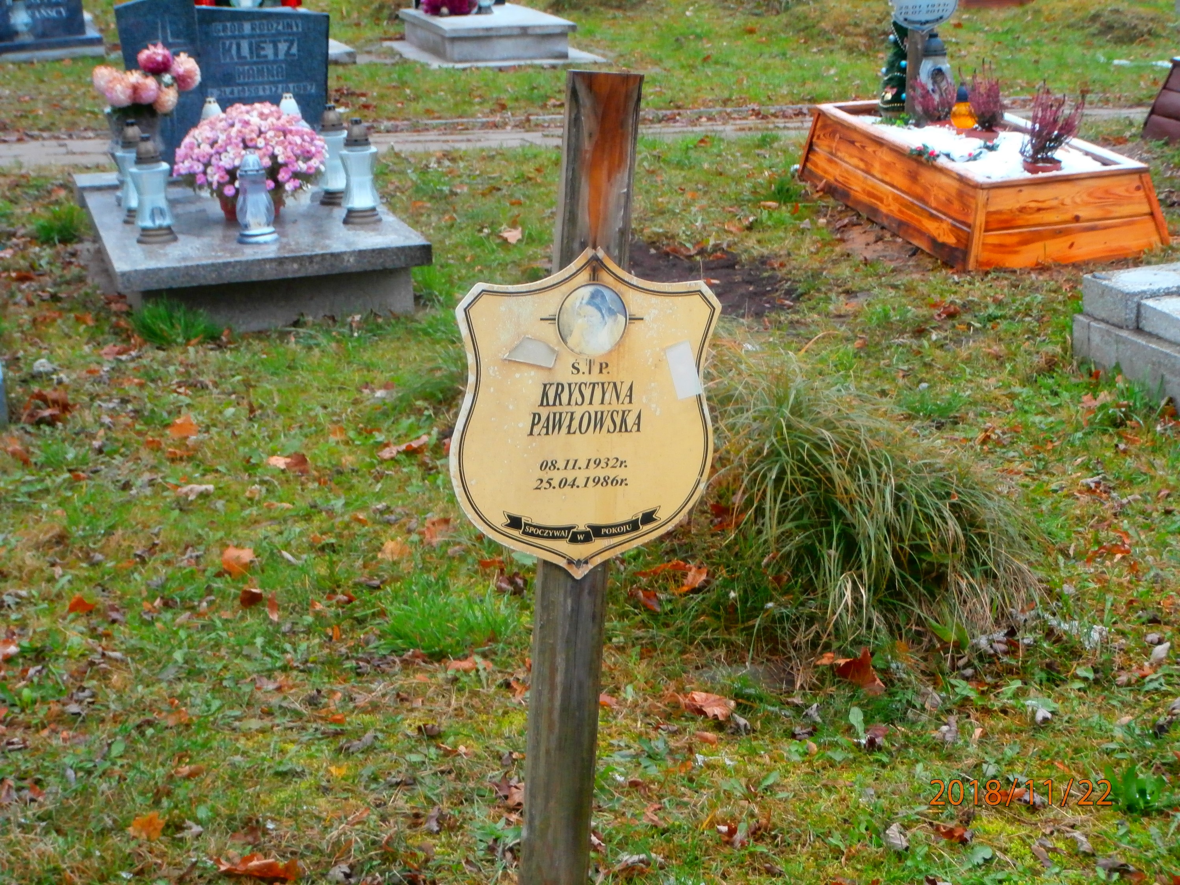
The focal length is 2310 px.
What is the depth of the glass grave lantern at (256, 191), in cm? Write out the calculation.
Endpoints: (251, 150), (254, 244)
True size: about 27.7 cm
Size in pixels = sqrt((254 - 251)^2 + (244 - 150)^2) = 94 px
Depth = focal length * true size / size in pixels = 2310 * 27.7 / 94 = 680.7 cm
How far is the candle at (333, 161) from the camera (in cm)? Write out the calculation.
Endpoints: (332, 103), (332, 206)
True size: about 32.5 cm
Size in pixels = 206 - 103 = 103 px
Depth = focal length * true size / size in pixels = 2310 * 32.5 / 103 = 728.9 cm
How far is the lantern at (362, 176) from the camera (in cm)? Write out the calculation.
Endpoints: (356, 117), (363, 224)
True size: about 32.5 cm
Size in pixels = sqrt((363 - 356)^2 + (224 - 117)^2) = 107 px
Depth = focal length * true size / size in pixels = 2310 * 32.5 / 107 = 701.6 cm
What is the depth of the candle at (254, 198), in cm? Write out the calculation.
Endpoints: (254, 154), (258, 244)
True size: about 26.4 cm
Size in pixels = sqrt((258 - 254)^2 + (244 - 154)^2) = 90 px
Depth = focal length * true size / size in pixels = 2310 * 26.4 / 90 = 677.6 cm
